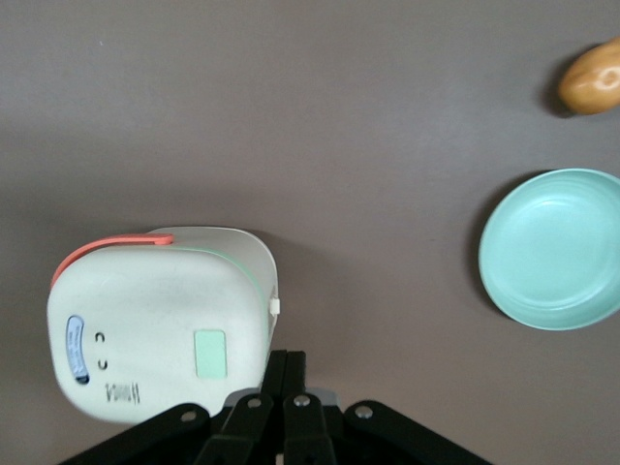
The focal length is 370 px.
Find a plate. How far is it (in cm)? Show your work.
Position in the image: (552, 247)
Edge pixels: (549, 171), (549, 329)
Span in pixels = 329 - 171 = 158 px
True span ≈ 19.6 cm
Depth = focal length * true span / span in pixels = 370 * 19.6 / 158 = 45.9 cm
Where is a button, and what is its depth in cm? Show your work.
Position in the image: (210, 355)
Edge pixels: (195, 355), (226, 353)
Span in pixels = sqrt((226 - 195)^2 + (355 - 353)^2) = 31 px
True span ≈ 2.5 cm
Depth = focal length * true span / span in pixels = 370 * 2.5 / 31 = 29.8 cm
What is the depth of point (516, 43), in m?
0.422
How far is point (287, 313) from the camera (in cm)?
48.8
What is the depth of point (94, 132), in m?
0.455
